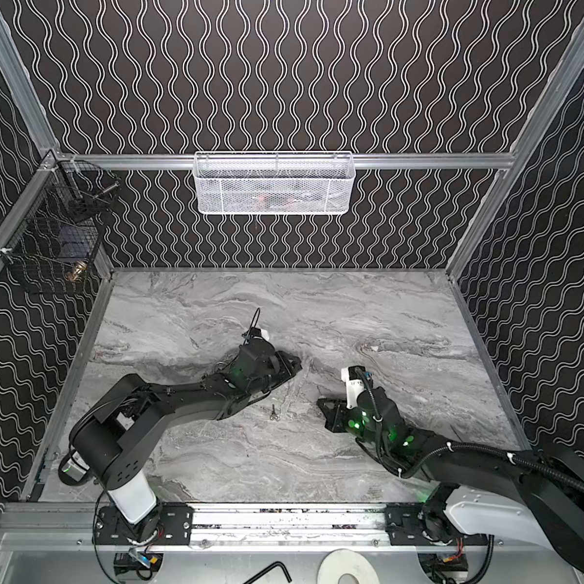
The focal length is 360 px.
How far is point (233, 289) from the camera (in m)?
1.179
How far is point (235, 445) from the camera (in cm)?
86.9
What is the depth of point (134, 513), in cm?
61.4
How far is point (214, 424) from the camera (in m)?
0.898
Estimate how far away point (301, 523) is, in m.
0.769
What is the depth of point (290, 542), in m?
0.748
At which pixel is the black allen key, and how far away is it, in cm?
(279, 563), 71.4 cm
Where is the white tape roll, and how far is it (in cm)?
(340, 561), 71.4 cm
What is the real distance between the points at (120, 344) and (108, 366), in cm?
7.3
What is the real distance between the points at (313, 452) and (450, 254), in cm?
81.8
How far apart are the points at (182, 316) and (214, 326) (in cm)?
10.9
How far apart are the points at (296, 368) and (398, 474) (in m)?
0.305
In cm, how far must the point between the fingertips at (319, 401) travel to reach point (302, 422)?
8.1
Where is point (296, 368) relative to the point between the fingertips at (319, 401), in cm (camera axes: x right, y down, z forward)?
-5.6, -8.1, -2.0
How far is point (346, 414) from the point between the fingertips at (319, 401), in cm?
10.7
